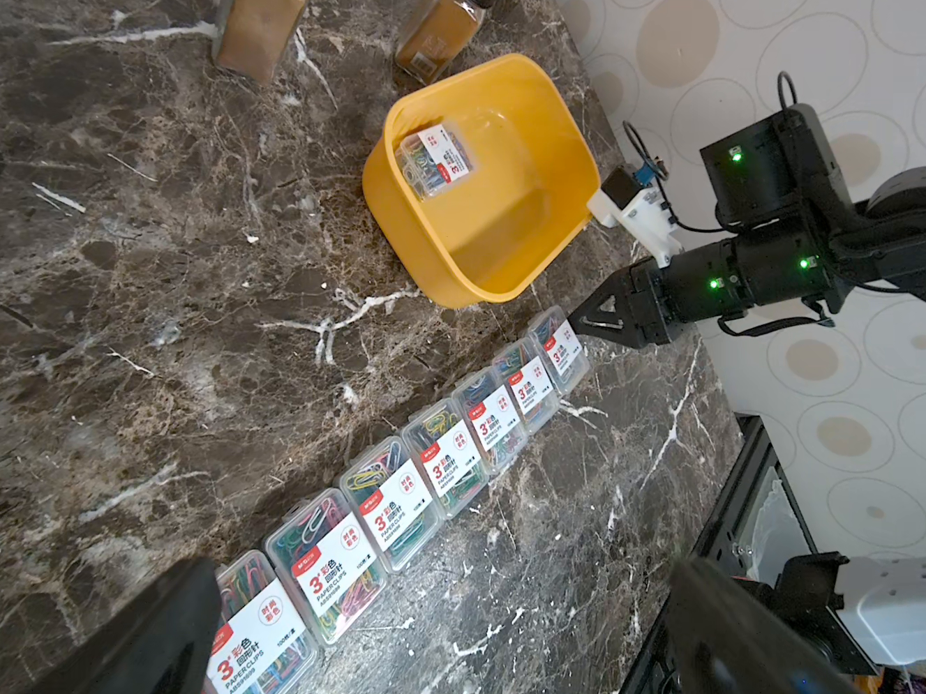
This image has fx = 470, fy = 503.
<question>left or right for the yellow box located at (x=476, y=238)</question>
<answer>right</answer>
<question>How far is the yellow box located at (x=476, y=238) in front of your fingers, counting only the direction they point? (Unit: centimetres)</question>
<answer>36.6</answer>
